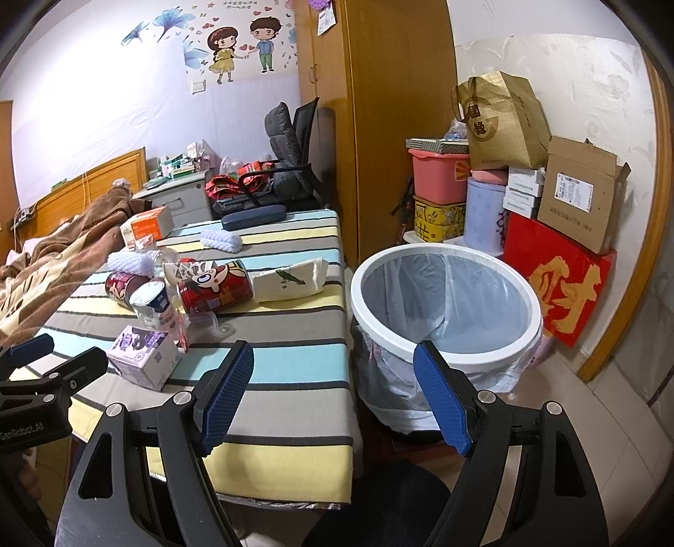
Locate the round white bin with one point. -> (446, 298)
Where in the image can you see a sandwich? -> no sandwich in this image
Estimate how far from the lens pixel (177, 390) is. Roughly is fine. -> 19 cm
